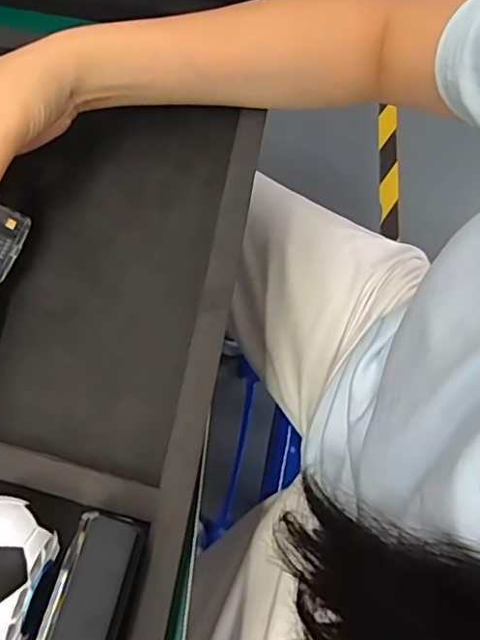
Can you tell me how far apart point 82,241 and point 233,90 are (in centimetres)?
13.9

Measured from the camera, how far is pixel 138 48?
0.31 metres

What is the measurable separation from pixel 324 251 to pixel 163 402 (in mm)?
300

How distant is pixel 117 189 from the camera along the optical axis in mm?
367

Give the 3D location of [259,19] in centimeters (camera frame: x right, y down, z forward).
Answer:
(1.2, -19.4, 32.3)

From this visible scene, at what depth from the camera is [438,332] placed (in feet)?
0.93

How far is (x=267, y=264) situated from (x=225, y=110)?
0.24m

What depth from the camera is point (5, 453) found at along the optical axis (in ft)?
1.04

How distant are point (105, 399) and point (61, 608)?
10.2 cm

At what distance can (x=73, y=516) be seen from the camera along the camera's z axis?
0.31 metres

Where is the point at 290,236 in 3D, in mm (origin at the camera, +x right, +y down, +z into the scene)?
(52, -94, 583)

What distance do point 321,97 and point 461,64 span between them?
10.0cm

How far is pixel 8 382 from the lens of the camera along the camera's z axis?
1.115 feet

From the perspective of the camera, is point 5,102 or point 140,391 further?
point 140,391

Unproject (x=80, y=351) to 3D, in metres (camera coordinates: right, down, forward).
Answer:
(-0.096, 0.014, 0.345)

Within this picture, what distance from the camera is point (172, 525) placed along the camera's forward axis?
0.31 metres

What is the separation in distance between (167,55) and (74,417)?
220 mm

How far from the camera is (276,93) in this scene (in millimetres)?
349

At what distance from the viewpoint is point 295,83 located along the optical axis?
34.3cm
